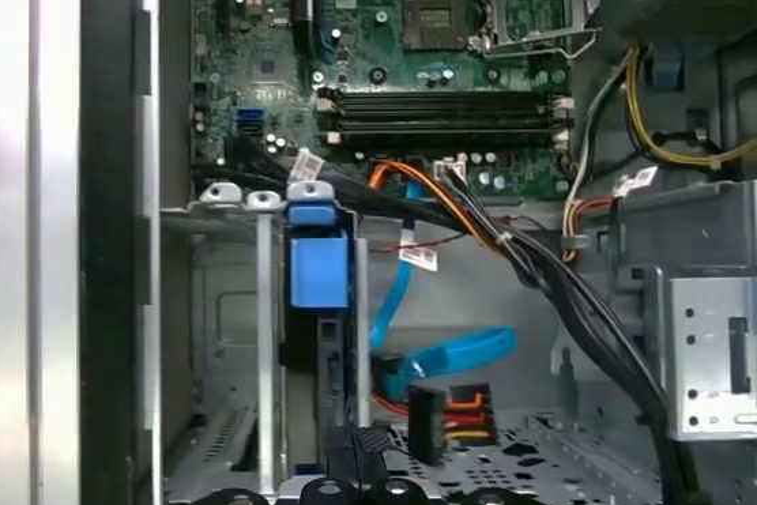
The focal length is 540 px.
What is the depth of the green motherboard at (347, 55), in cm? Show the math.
Physical size: about 23.6 cm
Edge pixels: (194, 55), (558, 55)
Apparent size = 558 - 194 = 364 px
Depth = focal length * physical size / apparent size = 540 * 23.6 / 364 = 35.0 cm
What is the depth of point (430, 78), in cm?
34.7
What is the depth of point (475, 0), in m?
0.352
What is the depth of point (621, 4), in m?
0.304
